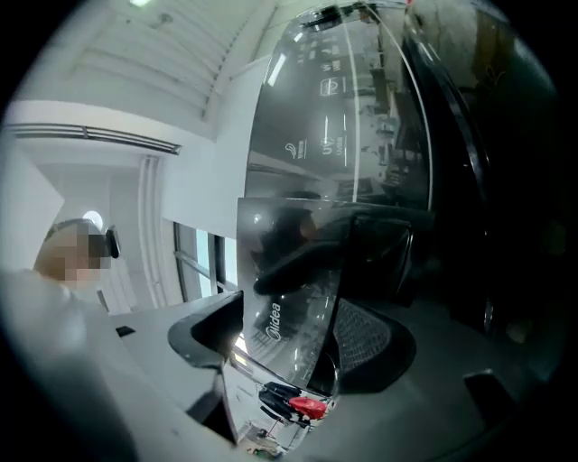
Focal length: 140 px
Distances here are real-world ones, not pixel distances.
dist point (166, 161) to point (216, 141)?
2.05m

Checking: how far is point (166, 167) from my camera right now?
2.33m

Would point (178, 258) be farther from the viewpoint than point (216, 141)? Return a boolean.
True

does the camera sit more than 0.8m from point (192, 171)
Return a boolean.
True

